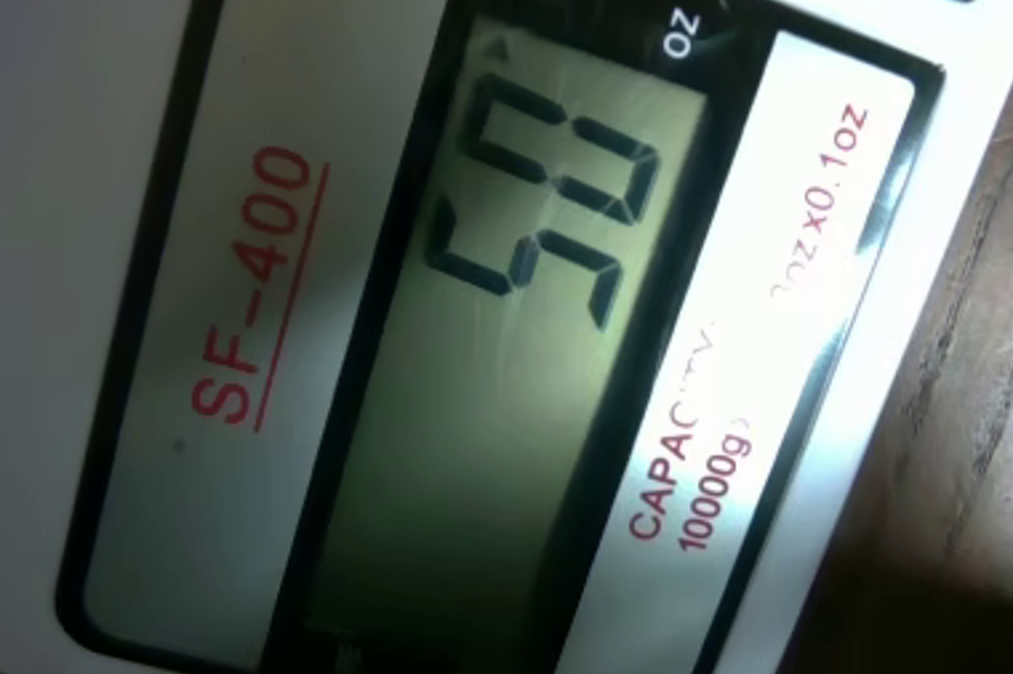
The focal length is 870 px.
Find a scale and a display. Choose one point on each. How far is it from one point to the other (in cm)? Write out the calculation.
Scale: at (329, 424), depth ≈ 7.3 cm
Display: at (566, 131), depth ≈ 7.0 cm
Offset in the image plane ≈ 3.1 cm
Depth offset = 7.3 - 7.0 = 0.3 cm
Distance = √(offset in the image plane² + depth offset²) = √(3.1² + 0.3²) = 3.1 cm
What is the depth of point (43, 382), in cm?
7.0
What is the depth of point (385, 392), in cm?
7.3
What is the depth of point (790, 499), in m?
0.079
